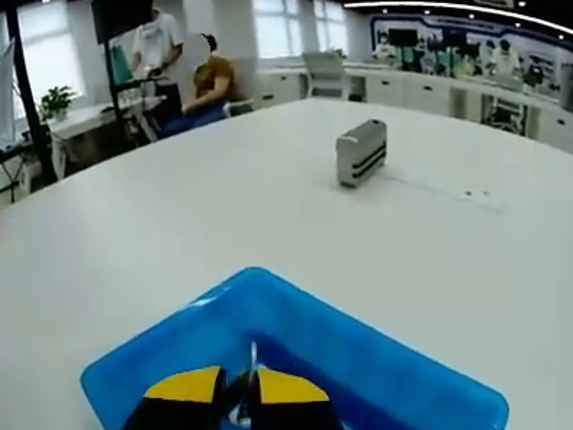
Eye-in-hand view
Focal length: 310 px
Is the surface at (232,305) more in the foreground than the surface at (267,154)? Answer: yep
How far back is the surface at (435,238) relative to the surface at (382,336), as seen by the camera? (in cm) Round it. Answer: The gap is 16 centimetres.
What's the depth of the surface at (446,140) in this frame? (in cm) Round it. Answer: 60 centimetres, roughly.
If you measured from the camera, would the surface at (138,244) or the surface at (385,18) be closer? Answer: Going with the surface at (138,244).
